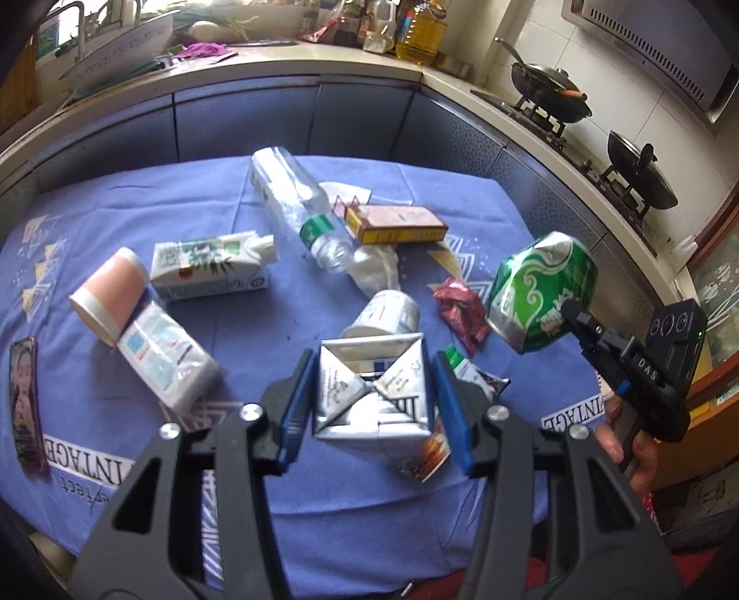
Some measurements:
(1) is the surface at (513, 68) further away than 30 cm from cam
Solution: yes
(2) what is distance of the surface at (178, 278) to the camera
Solution: about 22.1 cm
(3) Need the farther of the surface at (462, 239) and the surface at (473, 70) from the camera.
Solution: the surface at (473, 70)
(4) In this photo, does the surface at (566, 98) lie less than 30 cm from the point the shot was taken from?
Solution: no
(5) How far back from the lens is the surface at (448, 506)?
Solution: about 21.4 cm
